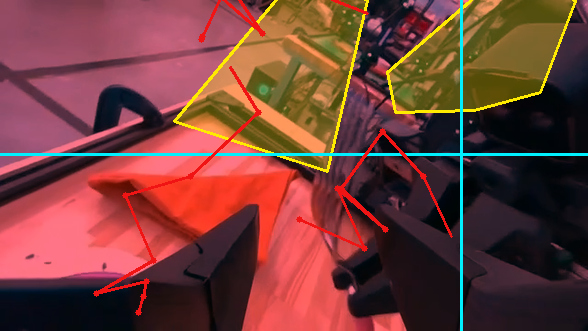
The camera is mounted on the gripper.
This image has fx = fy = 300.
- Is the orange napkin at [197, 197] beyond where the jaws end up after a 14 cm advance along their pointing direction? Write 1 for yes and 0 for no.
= 1
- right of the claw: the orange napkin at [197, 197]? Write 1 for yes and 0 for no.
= 0
